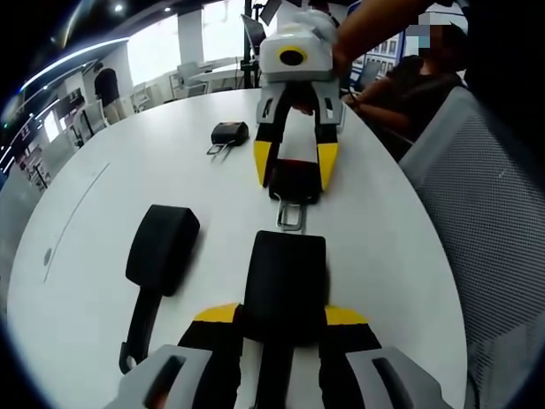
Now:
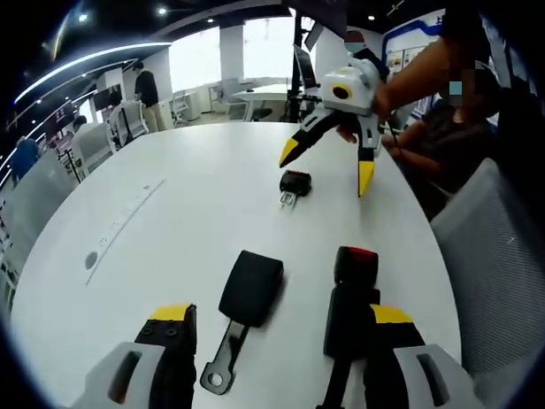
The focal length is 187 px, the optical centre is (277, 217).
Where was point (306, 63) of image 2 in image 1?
[256, 31]
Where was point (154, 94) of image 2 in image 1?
[115, 91]
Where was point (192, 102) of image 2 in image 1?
[153, 93]
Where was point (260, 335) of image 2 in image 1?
[174, 309]
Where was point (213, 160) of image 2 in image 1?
[155, 134]
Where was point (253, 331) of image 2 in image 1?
[167, 304]
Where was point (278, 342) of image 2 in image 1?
[194, 318]
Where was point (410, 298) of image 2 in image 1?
[385, 249]
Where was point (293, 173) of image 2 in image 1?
[226, 123]
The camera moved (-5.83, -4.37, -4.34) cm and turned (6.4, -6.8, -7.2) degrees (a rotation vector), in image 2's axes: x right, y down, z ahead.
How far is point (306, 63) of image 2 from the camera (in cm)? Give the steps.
Match in image 1: (256, 31)
Lens distortion: too large to triangulate
Estimated depth ≈ 64.3 cm
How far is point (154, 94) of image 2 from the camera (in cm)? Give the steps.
Match in image 1: (115, 91)
Lens distortion: too large to triangulate
Estimated depth ≈ 201.6 cm
